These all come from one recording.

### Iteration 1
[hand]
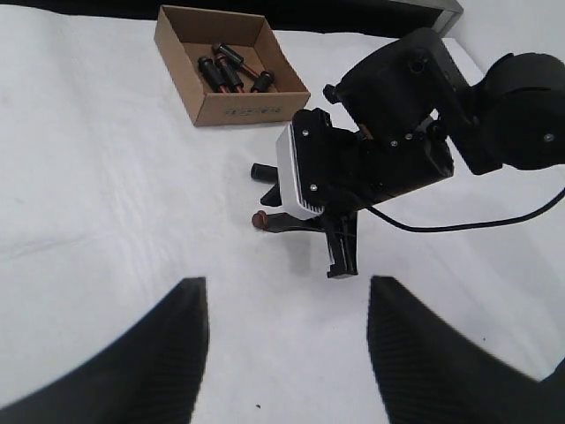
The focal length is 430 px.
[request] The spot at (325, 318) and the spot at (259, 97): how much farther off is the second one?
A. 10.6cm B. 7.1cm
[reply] B
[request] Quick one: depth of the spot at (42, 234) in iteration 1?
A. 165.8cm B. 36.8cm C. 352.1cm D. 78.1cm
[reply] B
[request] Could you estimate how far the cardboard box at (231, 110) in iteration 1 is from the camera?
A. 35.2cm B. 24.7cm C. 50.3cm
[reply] C

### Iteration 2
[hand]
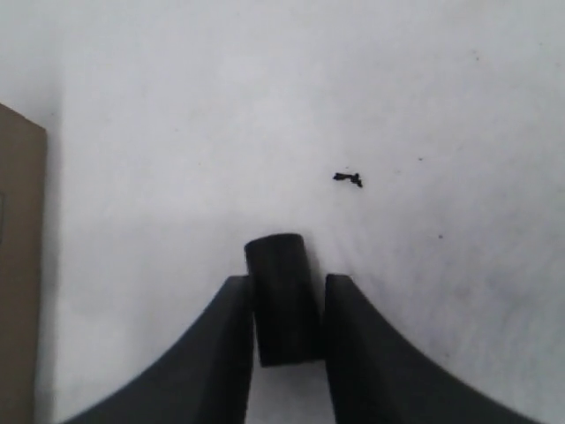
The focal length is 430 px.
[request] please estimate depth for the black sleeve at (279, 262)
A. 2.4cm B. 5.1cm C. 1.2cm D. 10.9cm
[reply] D
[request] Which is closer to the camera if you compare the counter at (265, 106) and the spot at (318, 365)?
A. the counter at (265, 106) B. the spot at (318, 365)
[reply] B
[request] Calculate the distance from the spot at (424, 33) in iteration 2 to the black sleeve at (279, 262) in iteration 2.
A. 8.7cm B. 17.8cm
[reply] A
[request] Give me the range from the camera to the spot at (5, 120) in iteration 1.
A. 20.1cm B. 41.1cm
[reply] B
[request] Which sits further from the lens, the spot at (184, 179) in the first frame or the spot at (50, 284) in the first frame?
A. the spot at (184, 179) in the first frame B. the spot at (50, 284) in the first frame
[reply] A
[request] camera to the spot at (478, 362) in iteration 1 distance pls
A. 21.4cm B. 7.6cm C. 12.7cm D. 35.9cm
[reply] B
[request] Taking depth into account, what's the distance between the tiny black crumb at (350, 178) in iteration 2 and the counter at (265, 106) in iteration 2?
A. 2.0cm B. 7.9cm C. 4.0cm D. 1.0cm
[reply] C
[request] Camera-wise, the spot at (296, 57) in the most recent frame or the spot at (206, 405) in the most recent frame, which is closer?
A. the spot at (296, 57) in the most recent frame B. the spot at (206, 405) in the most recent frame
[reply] B
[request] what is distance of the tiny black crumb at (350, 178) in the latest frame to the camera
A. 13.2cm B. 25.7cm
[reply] A
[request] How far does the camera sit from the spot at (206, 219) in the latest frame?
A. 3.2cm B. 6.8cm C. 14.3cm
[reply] C
